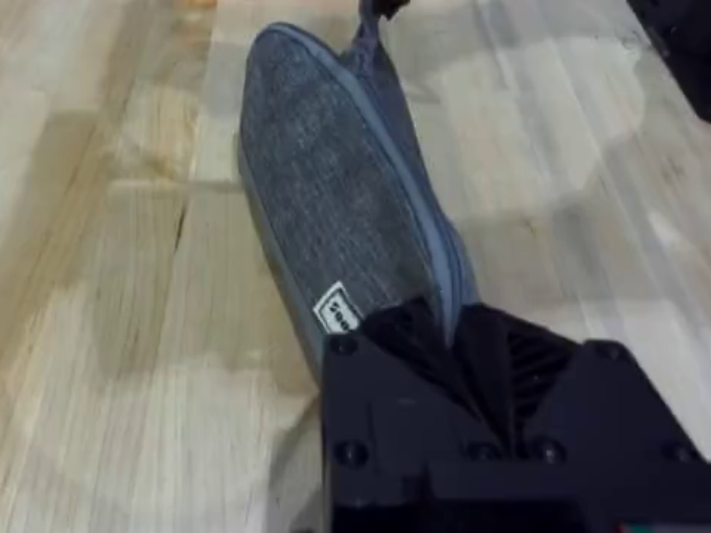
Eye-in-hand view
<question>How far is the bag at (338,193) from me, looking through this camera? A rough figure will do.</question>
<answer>9 inches</answer>
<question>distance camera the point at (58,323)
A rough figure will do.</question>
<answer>10 inches</answer>
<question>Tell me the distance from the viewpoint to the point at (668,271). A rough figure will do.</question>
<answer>14 inches</answer>
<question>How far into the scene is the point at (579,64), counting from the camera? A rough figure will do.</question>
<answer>18 inches</answer>
